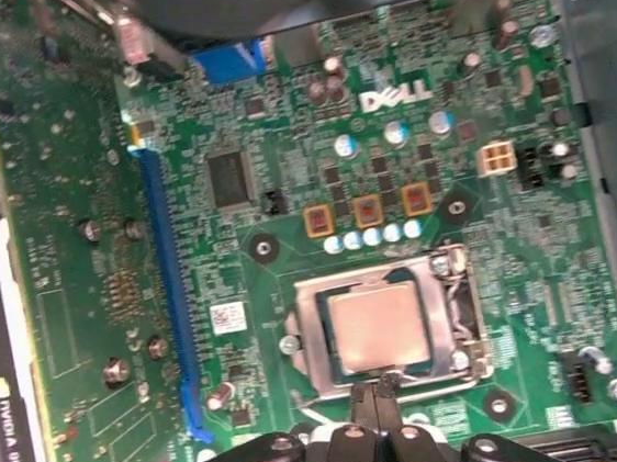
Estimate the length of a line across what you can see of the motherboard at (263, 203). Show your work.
True span: about 17.9 cm
Opposite edges: (12, 228), (588, 172)
Span in the image = sqrt((588 - 12)^2 + (228 - 172)^2) = 579 px
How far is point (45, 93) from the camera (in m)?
0.12
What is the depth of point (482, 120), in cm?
16.2
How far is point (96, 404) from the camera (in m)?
0.12
